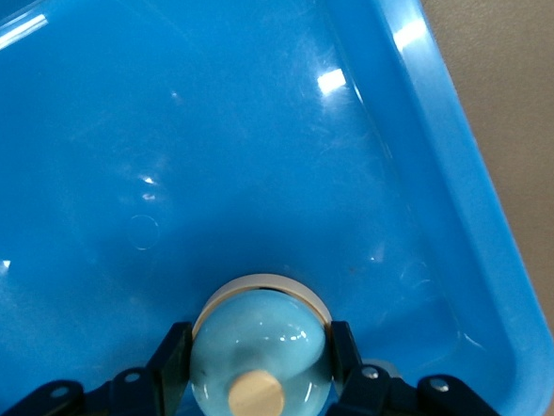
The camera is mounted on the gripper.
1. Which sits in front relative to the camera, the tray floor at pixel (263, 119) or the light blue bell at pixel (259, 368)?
The light blue bell.
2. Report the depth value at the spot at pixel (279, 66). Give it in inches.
6.0 in.
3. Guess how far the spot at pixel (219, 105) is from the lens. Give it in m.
0.157 m.
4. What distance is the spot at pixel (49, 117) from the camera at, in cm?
16.4 cm.
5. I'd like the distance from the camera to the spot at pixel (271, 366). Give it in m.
0.131 m.
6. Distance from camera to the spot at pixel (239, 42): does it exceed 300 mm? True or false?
False.
